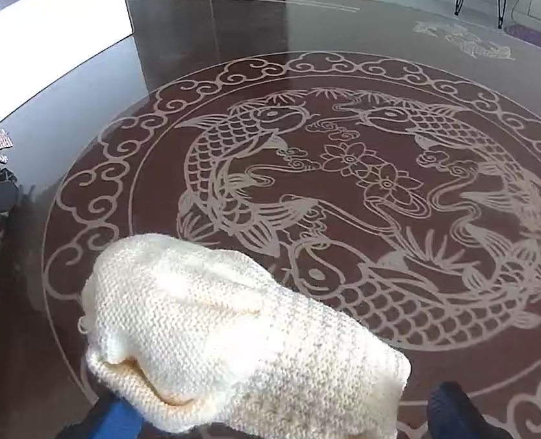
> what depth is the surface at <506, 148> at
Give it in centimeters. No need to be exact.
23 centimeters.
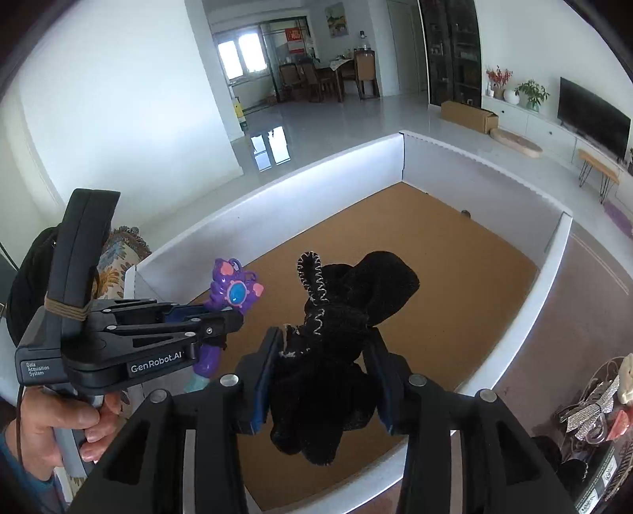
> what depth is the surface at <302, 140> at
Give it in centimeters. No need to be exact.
214 centimeters.
